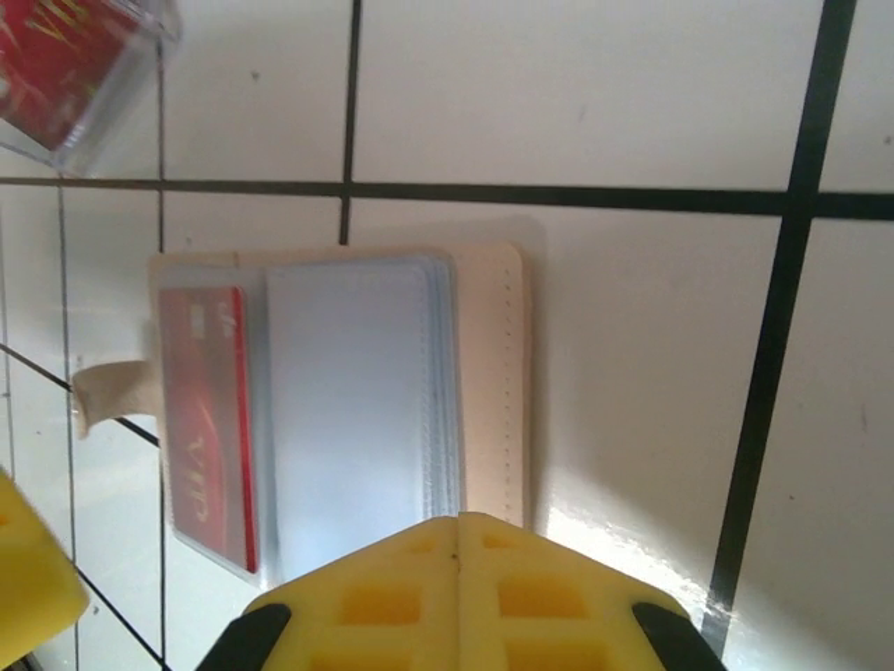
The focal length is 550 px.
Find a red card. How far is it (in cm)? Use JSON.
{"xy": [203, 320], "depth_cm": 17.2}
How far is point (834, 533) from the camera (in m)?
0.082
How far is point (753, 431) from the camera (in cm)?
8.8
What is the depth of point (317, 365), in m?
0.139
